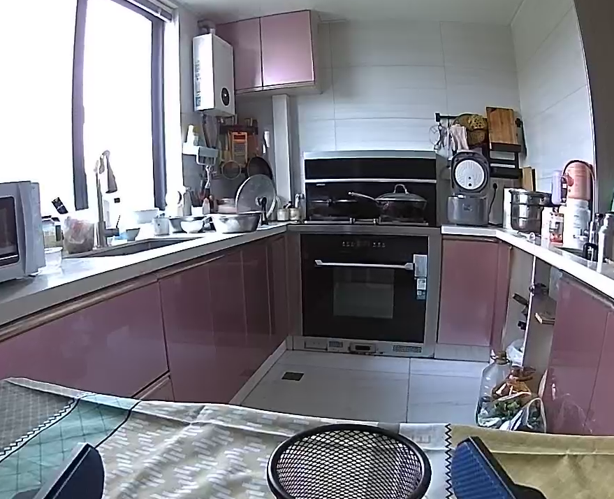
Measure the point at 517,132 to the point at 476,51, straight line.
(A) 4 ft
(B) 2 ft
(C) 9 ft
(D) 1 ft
(B) 2 ft
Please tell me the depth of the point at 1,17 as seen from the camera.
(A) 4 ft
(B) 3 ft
(A) 4 ft
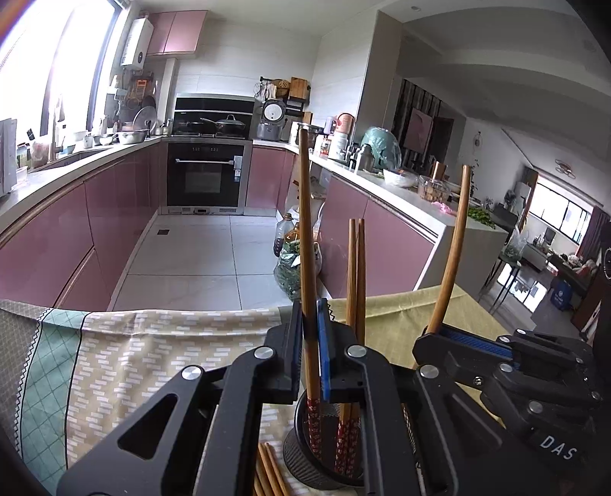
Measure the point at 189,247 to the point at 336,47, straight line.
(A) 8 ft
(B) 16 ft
(A) 8 ft
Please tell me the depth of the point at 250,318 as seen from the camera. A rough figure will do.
1 ft
